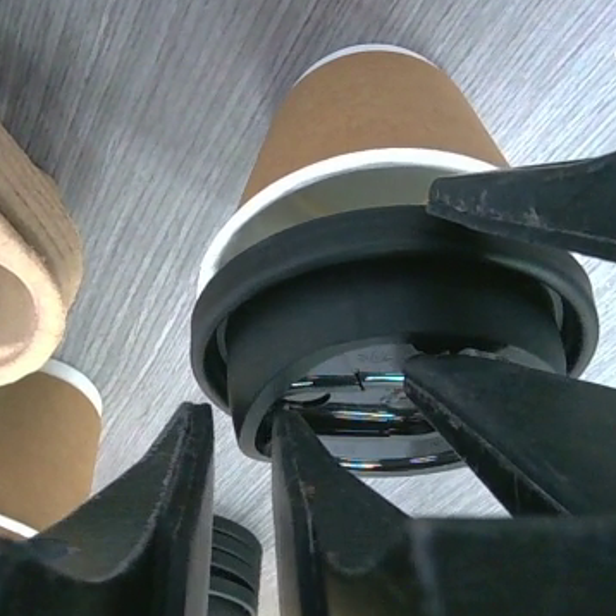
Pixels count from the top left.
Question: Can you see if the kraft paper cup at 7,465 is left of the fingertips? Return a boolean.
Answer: true

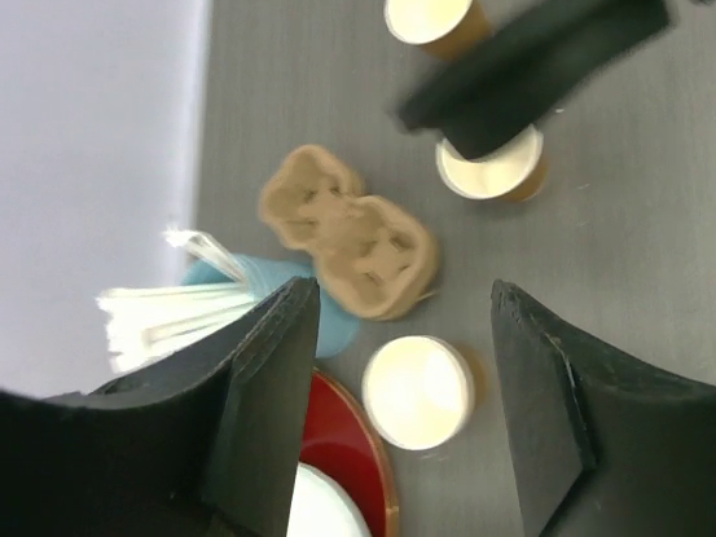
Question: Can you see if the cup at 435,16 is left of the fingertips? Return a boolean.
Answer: false

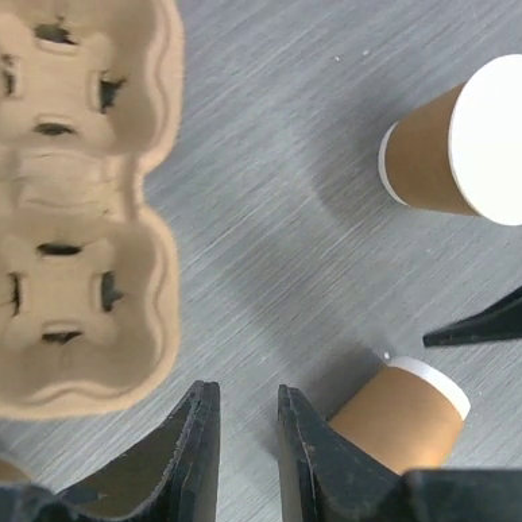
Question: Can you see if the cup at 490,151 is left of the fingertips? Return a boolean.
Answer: false

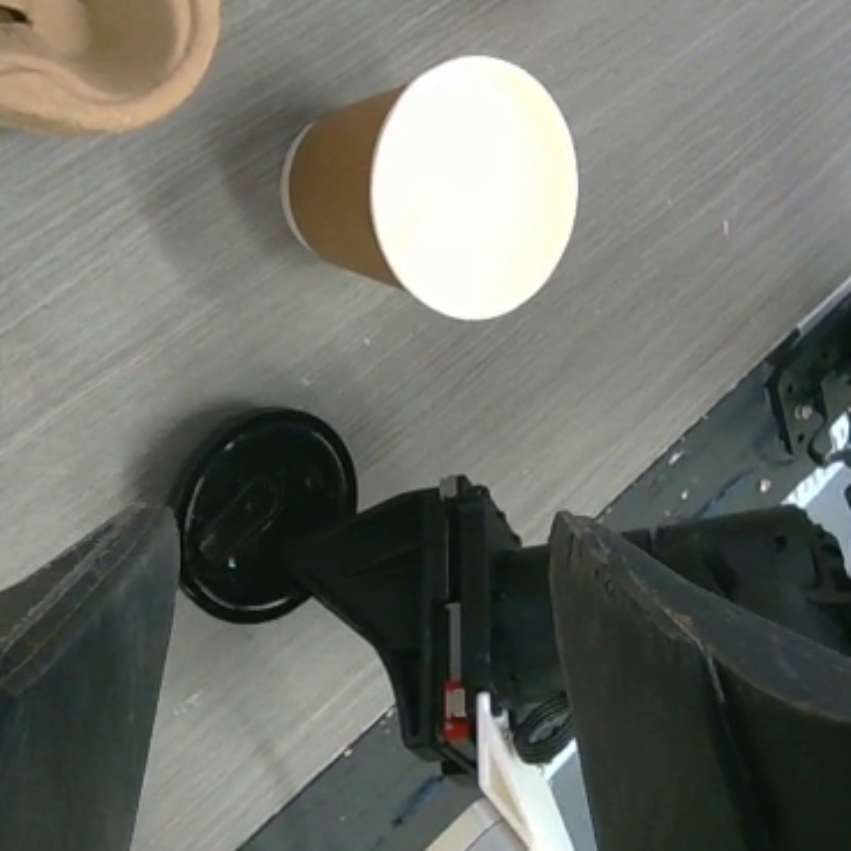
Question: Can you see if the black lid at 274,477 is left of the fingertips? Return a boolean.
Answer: true

